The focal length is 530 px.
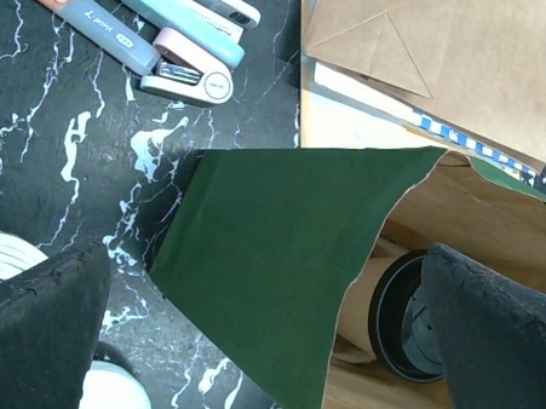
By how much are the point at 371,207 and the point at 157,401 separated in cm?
30.5

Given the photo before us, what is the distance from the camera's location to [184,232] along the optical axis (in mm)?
366

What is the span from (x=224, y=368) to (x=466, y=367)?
35.3 centimetres

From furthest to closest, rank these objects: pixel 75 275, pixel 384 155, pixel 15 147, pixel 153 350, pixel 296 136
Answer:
pixel 296 136 > pixel 153 350 > pixel 15 147 > pixel 384 155 > pixel 75 275

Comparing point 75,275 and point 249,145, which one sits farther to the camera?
point 249,145

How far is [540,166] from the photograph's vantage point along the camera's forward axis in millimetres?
537

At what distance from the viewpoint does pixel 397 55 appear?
0.428 metres

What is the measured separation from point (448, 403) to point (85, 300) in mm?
299

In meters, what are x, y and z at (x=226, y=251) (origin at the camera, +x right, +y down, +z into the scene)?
(-0.025, 0.025, 0.288)

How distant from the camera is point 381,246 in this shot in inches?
14.94

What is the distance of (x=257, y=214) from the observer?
0.907 ft

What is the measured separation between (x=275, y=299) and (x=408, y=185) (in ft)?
0.257

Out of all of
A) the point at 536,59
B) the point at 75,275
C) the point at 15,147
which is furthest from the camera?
the point at 536,59

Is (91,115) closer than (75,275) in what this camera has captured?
No

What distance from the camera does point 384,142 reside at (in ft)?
1.578

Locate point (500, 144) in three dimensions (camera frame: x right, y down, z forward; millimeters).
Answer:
(217, -57, 496)

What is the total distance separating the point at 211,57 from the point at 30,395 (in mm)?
325

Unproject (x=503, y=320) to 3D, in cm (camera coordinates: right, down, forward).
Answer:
(4.2, 2.1, 9.7)

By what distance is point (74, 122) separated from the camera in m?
0.377

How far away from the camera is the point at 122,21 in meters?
0.385

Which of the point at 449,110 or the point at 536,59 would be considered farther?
the point at 536,59

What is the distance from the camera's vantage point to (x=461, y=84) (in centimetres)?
47.4

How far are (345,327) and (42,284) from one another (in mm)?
303
